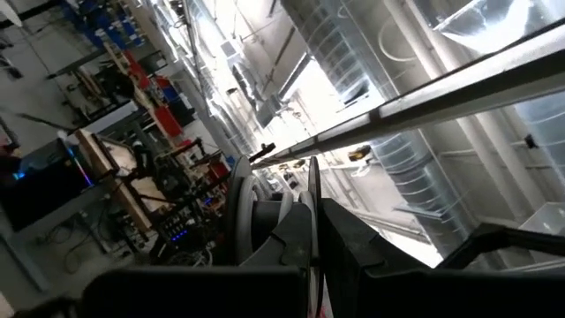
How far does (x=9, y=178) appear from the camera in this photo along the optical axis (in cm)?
202.4

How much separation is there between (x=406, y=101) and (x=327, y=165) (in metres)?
3.236

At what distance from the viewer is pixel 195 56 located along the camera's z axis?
16.972 ft

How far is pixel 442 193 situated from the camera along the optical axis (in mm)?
2550

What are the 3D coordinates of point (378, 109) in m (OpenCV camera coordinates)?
(0.629, -0.343, 1.908)

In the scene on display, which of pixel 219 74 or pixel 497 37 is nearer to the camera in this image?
pixel 497 37

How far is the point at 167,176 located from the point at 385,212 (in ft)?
9.514

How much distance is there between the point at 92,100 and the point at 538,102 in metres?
5.661

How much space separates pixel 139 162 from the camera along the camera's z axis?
205.3 centimetres

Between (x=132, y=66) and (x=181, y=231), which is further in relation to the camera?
(x=132, y=66)

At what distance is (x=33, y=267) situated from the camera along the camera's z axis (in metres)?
1.990

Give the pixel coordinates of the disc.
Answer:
(248,208)

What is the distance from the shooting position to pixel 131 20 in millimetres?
4898

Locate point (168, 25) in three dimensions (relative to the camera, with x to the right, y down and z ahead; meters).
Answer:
(-2.072, -2.430, 5.061)

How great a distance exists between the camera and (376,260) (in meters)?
0.060

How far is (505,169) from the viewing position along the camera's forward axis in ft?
6.943

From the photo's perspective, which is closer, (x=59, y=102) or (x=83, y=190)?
(x=83, y=190)

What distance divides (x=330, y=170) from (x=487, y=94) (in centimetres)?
381.0
